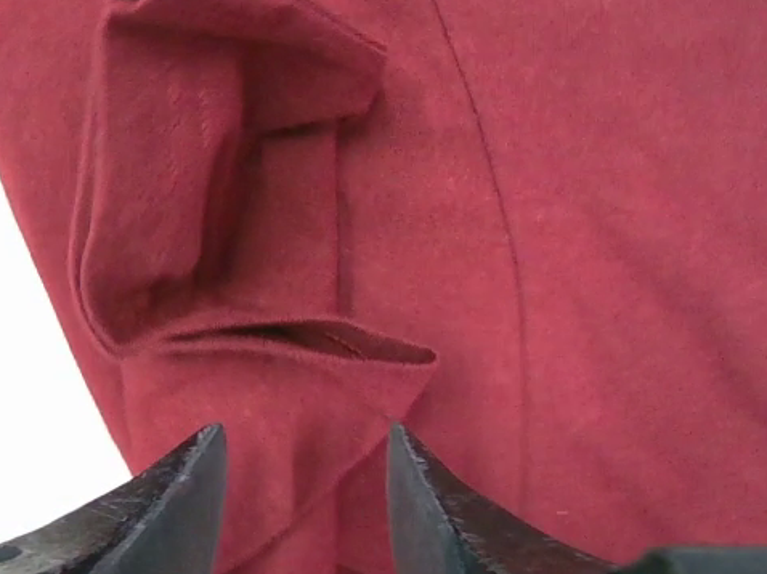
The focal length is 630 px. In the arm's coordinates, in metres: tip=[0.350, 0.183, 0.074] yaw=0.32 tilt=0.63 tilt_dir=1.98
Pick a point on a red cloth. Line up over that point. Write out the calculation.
Red cloth: at (507, 218)
Spot straight below the gripper: (316, 396)
Gap right in the image ≈ 0.053 m
Gap up in the image ≈ 0.050 m
Image right, in the arm's axes = (cos(yaw), sin(yaw)) = (cos(0.32), sin(0.32)) = (0.949, 0.315)
Image up, in the arm's axes = (-sin(yaw), cos(yaw)) = (-0.315, 0.949)
Move = gap right × image right + gap up × image up = 0.053 × (0.949, 0.315) + 0.050 × (-0.315, 0.949) = (0.035, 0.064) m
Target = tip + move = (0.350, 0.183) + (0.035, 0.064) = (0.385, 0.247) m
Length of the move = √(0.035² + 0.064²) = 0.073 m
Lined up before moving (within 0.02 m)? 0.073 ≥ 0.02, so no
